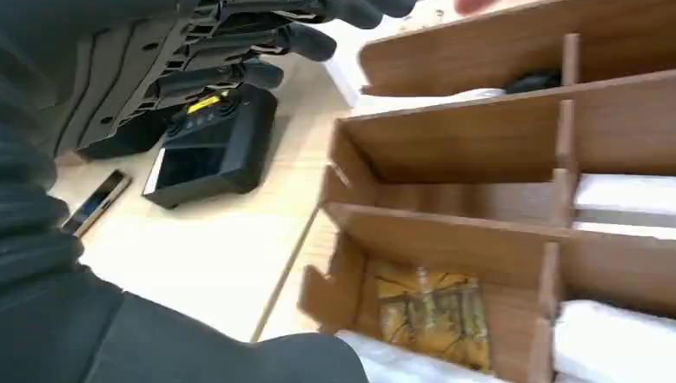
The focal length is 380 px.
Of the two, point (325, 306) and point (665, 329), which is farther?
point (325, 306)

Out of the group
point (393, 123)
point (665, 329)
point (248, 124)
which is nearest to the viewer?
point (665, 329)

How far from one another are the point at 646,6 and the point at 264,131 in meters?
0.341

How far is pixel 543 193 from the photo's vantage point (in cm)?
17.3

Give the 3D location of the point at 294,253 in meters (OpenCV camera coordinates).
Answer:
(-0.038, 0.053, 0.325)

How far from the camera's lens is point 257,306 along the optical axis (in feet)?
1.001

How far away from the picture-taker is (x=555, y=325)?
131 mm

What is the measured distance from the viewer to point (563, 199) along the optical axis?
0.427ft

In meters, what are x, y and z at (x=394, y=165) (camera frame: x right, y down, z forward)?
(0.029, -0.014, 0.202)

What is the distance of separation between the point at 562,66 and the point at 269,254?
263 millimetres

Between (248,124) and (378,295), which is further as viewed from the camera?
(248,124)

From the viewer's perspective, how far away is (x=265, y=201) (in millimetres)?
397

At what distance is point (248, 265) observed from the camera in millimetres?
345

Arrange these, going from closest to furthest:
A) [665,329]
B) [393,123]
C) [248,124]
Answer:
[665,329], [393,123], [248,124]

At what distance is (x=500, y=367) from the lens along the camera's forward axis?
16.5cm

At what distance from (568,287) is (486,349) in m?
0.047

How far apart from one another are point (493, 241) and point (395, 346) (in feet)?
0.270

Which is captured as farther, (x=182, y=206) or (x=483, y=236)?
(x=182, y=206)

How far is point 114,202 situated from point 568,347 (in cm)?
65.4

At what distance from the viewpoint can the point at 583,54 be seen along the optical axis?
0.484 ft

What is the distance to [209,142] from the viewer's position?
1.494ft

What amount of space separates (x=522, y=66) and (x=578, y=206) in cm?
6.1

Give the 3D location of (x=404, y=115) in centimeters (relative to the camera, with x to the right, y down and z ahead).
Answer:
(2.9, -3.4, 17.0)
